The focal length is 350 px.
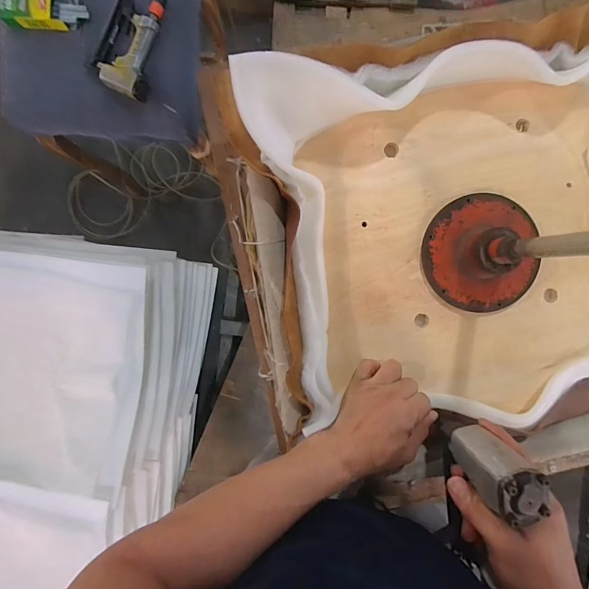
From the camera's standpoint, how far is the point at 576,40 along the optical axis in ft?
1.28

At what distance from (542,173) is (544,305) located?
16.8 centimetres

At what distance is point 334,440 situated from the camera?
40.2 cm

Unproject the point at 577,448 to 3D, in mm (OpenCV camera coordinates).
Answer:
(353, 192, 432)

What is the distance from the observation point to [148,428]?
1049 millimetres

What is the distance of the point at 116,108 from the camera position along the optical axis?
0.81 metres

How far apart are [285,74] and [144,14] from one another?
0.67m

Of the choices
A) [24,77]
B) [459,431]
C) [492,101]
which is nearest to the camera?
[459,431]

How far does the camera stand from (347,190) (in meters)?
0.44

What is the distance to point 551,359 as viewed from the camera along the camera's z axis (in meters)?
0.45

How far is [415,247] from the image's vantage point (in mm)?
440

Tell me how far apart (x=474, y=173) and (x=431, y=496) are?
1.465 feet

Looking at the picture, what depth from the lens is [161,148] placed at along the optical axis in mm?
1495

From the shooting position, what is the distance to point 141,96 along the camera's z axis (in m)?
0.79

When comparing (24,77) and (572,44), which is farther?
(24,77)

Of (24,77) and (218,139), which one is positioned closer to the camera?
(218,139)

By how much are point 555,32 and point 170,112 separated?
29.59 inches

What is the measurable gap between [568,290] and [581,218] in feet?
0.31

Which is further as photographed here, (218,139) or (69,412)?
(69,412)

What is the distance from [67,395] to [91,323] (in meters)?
0.18

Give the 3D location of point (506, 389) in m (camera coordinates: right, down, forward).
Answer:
(0.273, 0.121, 0.446)

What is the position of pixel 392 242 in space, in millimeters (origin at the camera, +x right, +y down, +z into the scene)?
(127, -66, 444)

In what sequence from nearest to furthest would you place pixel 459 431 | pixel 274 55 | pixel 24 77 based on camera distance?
pixel 274 55 → pixel 459 431 → pixel 24 77
